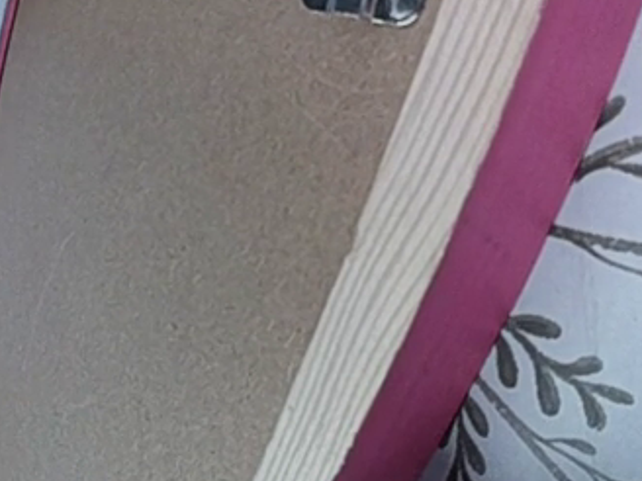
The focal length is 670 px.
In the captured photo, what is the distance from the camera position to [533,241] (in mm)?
82

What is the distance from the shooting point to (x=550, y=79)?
72mm

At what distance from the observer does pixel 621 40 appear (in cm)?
7.3

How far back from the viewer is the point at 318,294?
3.95 inches

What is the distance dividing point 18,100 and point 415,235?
9.81 inches

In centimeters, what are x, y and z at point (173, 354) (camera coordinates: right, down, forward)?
(-3.1, 2.4, 13.6)

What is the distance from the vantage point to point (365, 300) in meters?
0.085

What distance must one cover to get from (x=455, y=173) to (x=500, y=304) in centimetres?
2.0

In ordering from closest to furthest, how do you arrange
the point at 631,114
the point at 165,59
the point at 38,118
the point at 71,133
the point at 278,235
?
1. the point at 631,114
2. the point at 278,235
3. the point at 165,59
4. the point at 71,133
5. the point at 38,118

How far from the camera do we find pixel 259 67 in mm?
118

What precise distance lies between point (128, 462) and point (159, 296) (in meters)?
0.044

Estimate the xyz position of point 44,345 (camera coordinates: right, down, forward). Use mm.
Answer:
(-95, 36, 214)

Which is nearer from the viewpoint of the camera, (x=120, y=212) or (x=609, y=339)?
(x=609, y=339)

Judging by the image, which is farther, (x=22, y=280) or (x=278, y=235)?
(x=22, y=280)

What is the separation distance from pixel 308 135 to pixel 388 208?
0.090 feet

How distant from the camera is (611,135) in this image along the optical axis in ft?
0.248

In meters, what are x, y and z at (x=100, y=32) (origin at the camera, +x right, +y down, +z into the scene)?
(-0.067, -0.064, 0.191)

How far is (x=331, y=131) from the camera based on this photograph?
10.1 cm

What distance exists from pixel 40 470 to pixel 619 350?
20.7 cm

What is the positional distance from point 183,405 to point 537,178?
0.283 ft

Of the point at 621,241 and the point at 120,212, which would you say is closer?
the point at 621,241

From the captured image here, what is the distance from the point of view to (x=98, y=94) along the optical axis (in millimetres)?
185

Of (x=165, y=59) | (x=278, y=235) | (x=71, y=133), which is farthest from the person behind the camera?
(x=71, y=133)
